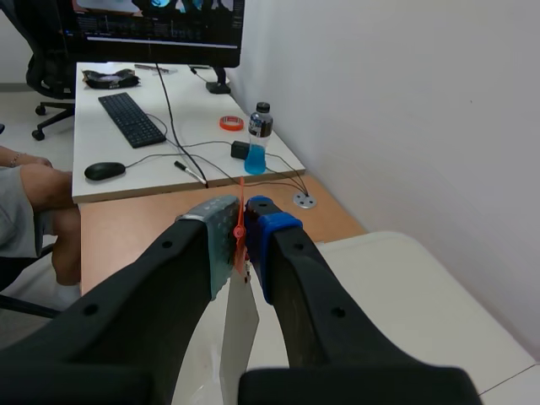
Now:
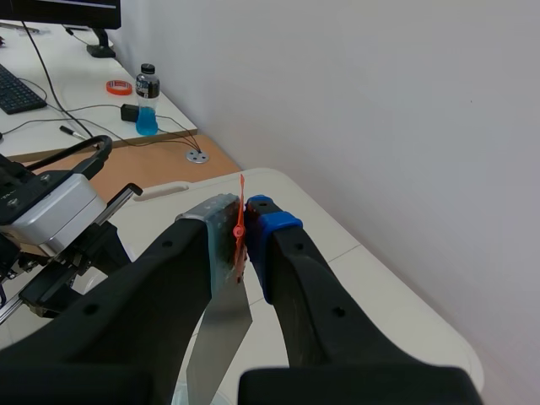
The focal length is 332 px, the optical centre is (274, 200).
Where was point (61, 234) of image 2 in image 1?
out of view
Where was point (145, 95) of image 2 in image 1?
[257, 134]
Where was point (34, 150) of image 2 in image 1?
[150, 185]
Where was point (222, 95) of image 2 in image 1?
[338, 136]
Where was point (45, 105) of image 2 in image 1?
[164, 139]
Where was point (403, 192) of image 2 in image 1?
out of view
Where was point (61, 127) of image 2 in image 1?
[175, 162]
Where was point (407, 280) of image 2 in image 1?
out of view
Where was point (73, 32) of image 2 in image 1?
[196, 71]
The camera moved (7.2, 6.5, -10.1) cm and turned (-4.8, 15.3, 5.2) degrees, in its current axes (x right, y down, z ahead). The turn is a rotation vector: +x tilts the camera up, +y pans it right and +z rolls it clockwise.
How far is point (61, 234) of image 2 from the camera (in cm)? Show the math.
Same point in image 1: out of view, so can't triangulate
Depth ≈ 20.4 cm
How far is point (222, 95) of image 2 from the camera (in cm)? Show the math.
Same point in image 1: (338, 136)
Lens distortion: small
Corrected for the turn = (338, 136) rotated by (4.8, -15.3, -5.2) degrees = (242, 106)
Disparity in x = 242 − 222 = 20 px
Pixels from centre = 242 − 274 = -32 px
Depth = (focal length × move right − pixels from centre × move ahead) ÷ disparity = (332 × 7.2 − (-32) × (-10.1)) ÷ 20 = (2390.4 − 323.2) ÷ 20 = 2067.2 ÷ 20 = 103.4 cm
